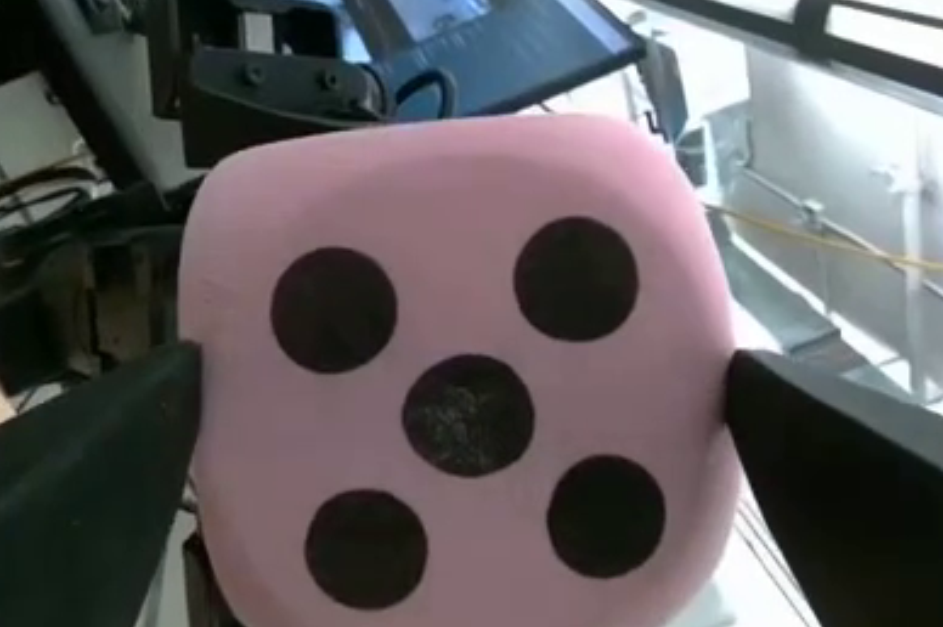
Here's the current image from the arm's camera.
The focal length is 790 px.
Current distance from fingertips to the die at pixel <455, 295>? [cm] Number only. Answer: 1.2
